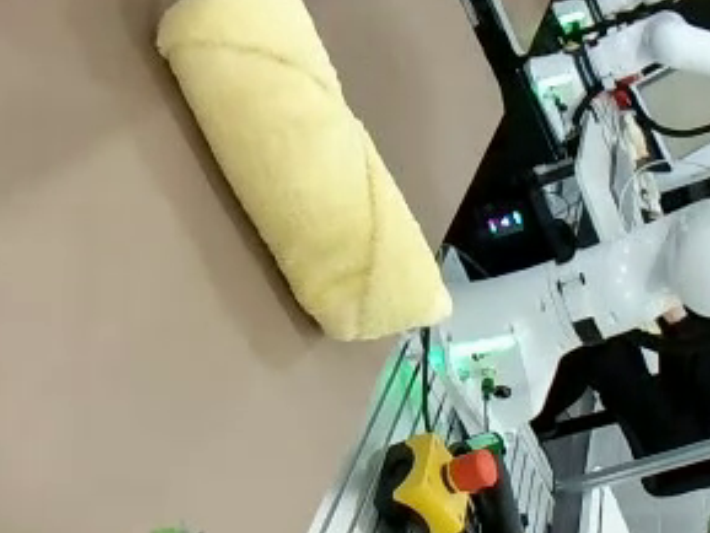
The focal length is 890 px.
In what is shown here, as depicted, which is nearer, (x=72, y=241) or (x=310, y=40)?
(x=72, y=241)

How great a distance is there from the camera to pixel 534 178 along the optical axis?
2148 millimetres

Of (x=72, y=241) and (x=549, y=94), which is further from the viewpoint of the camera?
(x=549, y=94)

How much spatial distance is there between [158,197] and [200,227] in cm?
3.1

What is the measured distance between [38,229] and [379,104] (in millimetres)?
417

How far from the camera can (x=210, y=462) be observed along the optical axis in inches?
15.56

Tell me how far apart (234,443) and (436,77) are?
1.818ft

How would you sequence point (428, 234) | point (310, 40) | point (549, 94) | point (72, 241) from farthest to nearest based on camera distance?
point (549, 94), point (428, 234), point (310, 40), point (72, 241)

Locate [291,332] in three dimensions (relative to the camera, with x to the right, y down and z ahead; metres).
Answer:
(-0.036, 0.037, 0.492)

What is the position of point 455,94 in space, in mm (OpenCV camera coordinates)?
(103, -180, 916)

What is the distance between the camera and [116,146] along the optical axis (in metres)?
0.408

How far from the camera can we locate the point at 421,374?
0.974m

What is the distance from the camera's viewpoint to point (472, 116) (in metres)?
0.954

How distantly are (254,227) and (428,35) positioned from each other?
18.95 inches

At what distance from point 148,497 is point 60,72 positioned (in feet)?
0.630

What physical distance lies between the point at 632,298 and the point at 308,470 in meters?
0.620

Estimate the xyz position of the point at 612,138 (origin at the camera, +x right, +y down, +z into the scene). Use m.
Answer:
(0.757, -0.382, 2.541)

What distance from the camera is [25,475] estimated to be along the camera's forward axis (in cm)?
30.1

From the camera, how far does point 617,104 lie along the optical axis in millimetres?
2668

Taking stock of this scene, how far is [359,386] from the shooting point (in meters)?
0.542

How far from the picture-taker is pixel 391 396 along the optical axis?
35.47 inches

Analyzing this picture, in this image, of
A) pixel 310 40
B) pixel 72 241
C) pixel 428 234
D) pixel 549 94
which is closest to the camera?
pixel 72 241
